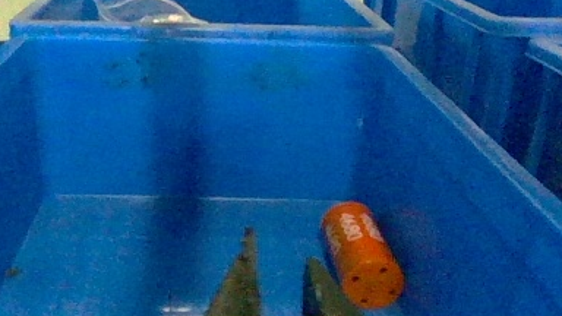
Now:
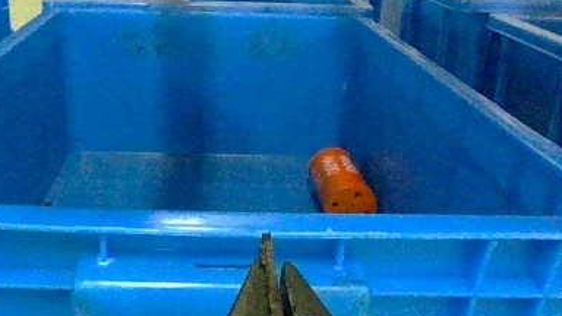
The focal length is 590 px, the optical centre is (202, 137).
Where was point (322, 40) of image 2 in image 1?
[335, 71]
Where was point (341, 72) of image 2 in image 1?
[357, 108]
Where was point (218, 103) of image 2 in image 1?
[214, 141]
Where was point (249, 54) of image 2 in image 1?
[250, 87]
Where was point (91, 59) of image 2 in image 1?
[66, 92]
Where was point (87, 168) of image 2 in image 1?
[63, 218]
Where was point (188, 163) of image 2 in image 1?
[179, 209]
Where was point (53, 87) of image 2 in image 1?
[20, 130]
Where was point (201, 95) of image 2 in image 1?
[194, 133]
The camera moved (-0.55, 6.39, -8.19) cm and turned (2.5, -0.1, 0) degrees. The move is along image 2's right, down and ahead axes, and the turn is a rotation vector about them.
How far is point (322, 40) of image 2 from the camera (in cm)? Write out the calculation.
In image 1: (335, 71)
Lens distortion: small
Corrected for the turn = (335, 71) rotated by (-2.5, 0.1, 0) degrees = (336, 97)
Parallax in y = 97 - 40 = 57 px
Pixels from centre = 97 - 137 = -40 px
Depth = (focal length · move down - pixels from centre · move ahead) / parallax = (590 · 6.39 - (-40) · (-8.19)) / 57 = (3770.1 - 327.6) / 57 = 3442.5 / 57 = 60.4 cm
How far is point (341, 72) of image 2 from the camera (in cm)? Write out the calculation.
In image 1: (357, 108)
Lens distortion: small
Corrected for the turn = (357, 108) rotated by (-2.5, 0.1, 0) degrees = (358, 134)
Parallax in y = 134 - 72 = 62 px
Pixels from centre = 134 - 137 = -3 px
Depth = (focal length · move down - pixels from centre · move ahead) / parallax = (590 · 6.39 - (-3) · (-8.19)) / 62 = (3770.1 - 24.57) / 62 = 3745.53 / 62 = 60.4 cm
